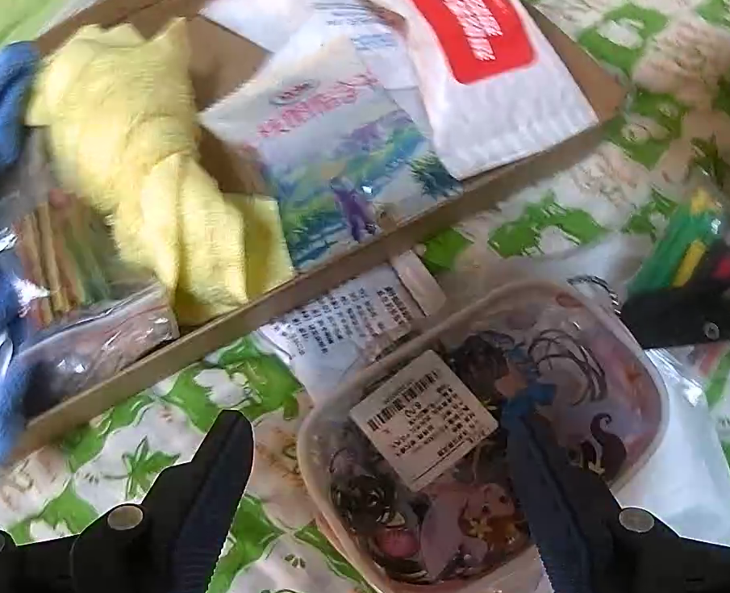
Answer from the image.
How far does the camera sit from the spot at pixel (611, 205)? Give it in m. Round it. 0.20 m
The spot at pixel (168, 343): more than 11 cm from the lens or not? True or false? True
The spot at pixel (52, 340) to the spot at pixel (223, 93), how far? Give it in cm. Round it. 14 cm
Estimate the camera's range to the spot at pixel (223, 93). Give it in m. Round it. 0.21 m
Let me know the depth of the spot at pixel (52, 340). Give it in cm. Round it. 14 cm
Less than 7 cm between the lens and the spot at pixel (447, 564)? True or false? False
